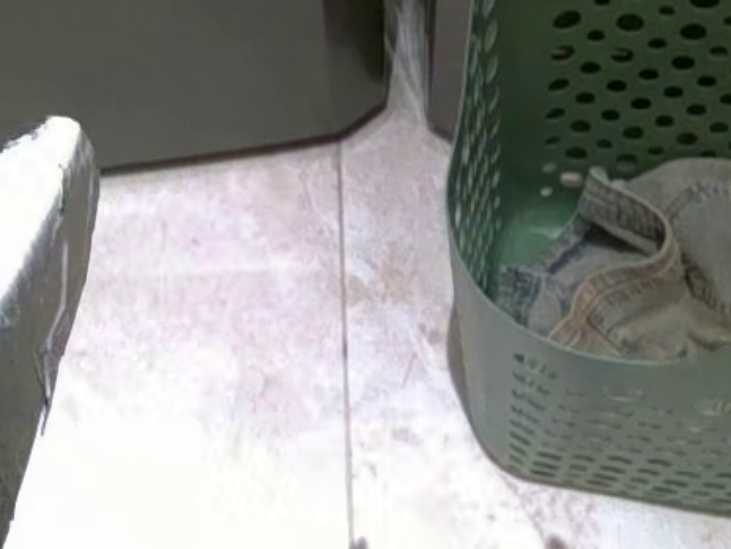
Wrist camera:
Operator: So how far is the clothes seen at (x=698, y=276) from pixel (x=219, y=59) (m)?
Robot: I'd say 0.350 meters.
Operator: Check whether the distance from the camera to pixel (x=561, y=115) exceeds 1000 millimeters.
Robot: No.
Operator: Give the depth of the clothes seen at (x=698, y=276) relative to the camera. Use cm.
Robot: 66.8 centimeters, roughly.
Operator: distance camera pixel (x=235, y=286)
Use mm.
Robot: It's about 775 millimeters away.
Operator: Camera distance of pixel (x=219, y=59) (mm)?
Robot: Depth: 695 millimeters.
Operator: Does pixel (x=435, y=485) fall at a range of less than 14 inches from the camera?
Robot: No.
